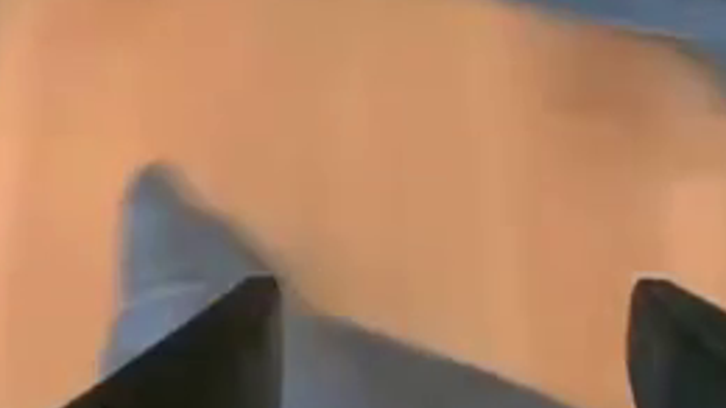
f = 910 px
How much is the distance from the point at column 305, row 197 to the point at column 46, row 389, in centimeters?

11.4 cm

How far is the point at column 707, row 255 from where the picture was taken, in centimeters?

29.7 cm

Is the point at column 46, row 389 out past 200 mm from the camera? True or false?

true

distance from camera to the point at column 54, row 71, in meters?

0.366 m

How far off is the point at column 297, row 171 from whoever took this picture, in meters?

0.332 m

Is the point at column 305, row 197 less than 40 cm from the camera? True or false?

true

